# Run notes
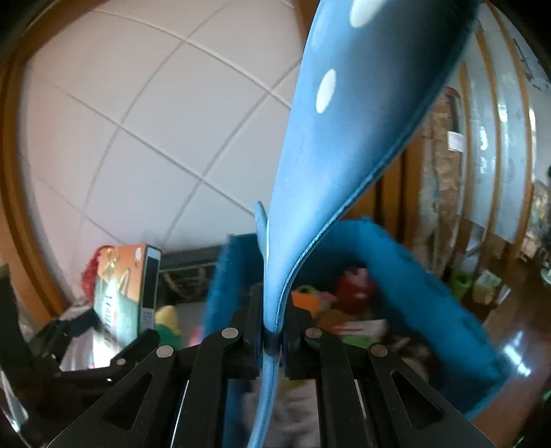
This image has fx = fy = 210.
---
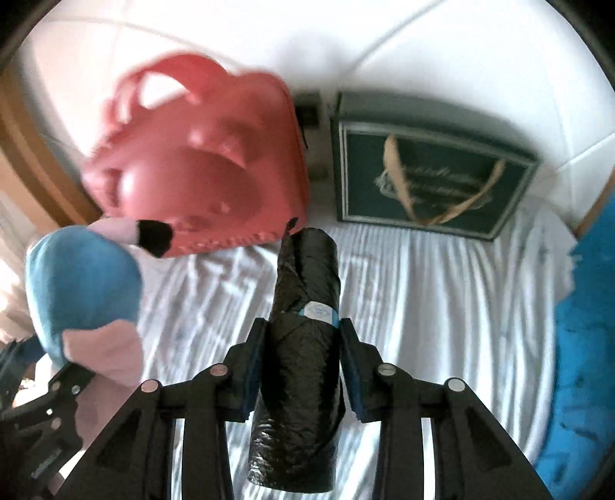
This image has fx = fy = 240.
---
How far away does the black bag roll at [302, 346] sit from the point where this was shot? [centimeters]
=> The black bag roll at [302, 346] is at a depth of 9.9 cm.
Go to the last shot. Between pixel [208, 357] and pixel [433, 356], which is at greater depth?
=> Out of pixel [208, 357] and pixel [433, 356], the one further from the camera is pixel [208, 357].
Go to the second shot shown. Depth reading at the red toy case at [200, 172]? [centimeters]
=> Along the camera's viewing axis, the red toy case at [200, 172] is 25.4 cm out.
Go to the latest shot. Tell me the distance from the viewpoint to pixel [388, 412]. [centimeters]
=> Along the camera's viewing axis, pixel [388, 412] is 5.9 cm out.
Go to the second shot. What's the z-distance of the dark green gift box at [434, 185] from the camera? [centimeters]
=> From the lens, the dark green gift box at [434, 185] is about 27.5 cm away.
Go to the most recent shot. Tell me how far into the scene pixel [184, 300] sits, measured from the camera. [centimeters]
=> From where the picture was taken, pixel [184, 300] is about 33.2 cm away.
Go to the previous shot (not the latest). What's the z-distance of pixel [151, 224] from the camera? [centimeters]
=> As far as I can tell, pixel [151, 224] is 76.2 cm from the camera.
